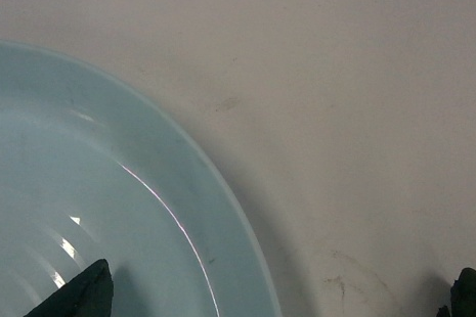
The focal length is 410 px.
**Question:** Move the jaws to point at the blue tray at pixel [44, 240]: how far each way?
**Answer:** 60 mm left, 5 mm up

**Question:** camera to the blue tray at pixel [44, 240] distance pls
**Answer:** Approx. 106 mm

